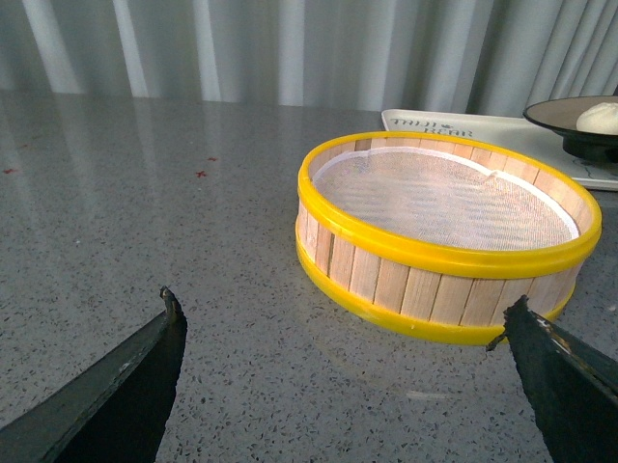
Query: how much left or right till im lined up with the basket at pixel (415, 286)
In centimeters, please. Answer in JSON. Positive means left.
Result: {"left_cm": -5.3}
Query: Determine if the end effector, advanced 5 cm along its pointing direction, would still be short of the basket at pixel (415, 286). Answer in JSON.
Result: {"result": true}
